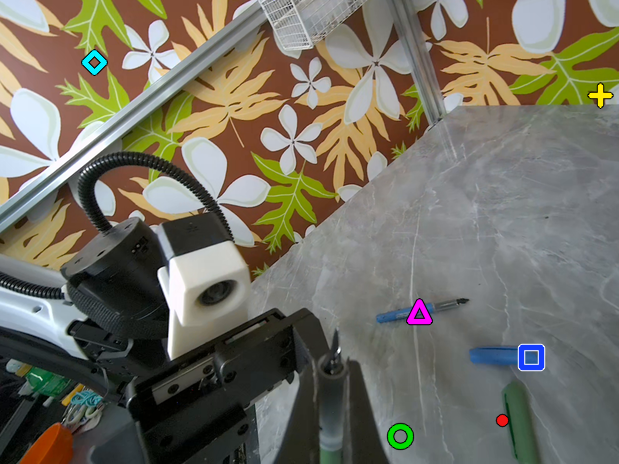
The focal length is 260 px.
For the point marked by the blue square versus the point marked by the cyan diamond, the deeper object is the point marked by the cyan diamond.
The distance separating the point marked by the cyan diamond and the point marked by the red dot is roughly seven hundred fifty millimetres.
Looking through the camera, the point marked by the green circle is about two hundred sixty-six millimetres away.
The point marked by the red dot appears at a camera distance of two hundred twenty-seven millimetres.
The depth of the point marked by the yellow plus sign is three hundred eighty-three millimetres.
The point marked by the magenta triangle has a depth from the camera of three hundred thirty-five millimetres.
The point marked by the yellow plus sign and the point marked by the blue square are four hundred twenty-seven millimetres apart.
